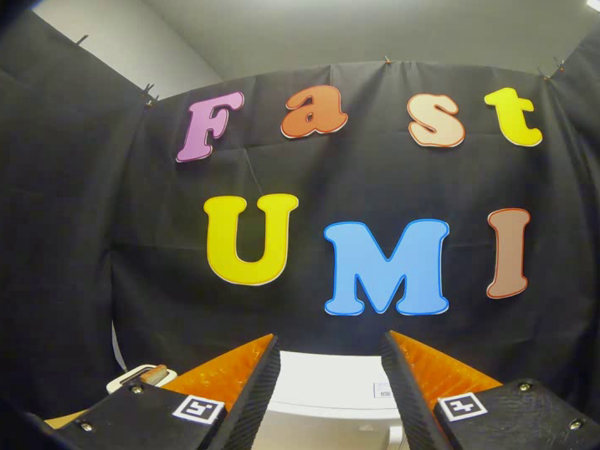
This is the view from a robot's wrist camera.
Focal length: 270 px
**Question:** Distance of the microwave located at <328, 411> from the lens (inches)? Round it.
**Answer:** approximately 14 inches

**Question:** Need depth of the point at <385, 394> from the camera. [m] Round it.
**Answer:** approximately 0.39 metres

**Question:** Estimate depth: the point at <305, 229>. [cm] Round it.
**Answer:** approximately 75 centimetres

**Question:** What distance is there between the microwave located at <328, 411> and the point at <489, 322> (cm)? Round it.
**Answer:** approximately 53 centimetres

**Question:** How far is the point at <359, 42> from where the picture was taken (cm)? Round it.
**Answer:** approximately 166 centimetres

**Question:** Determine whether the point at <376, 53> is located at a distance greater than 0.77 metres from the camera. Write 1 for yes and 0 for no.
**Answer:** 1

